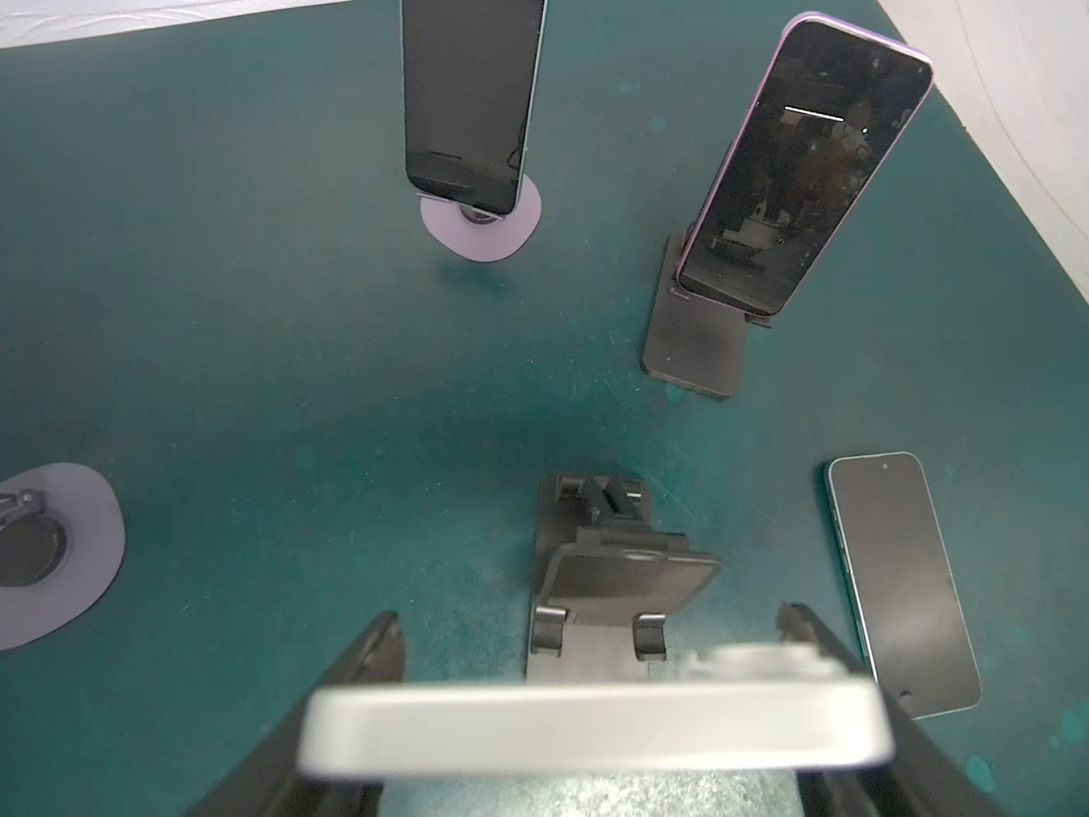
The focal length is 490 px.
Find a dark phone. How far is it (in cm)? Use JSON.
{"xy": [845, 85], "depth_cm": 22.7}
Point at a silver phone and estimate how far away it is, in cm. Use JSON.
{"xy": [913, 630], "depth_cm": 30.9}
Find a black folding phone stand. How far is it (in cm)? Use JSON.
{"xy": [695, 346], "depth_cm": 34.9}
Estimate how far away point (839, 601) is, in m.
0.315
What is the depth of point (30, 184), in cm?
32.4
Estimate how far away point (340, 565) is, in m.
0.281
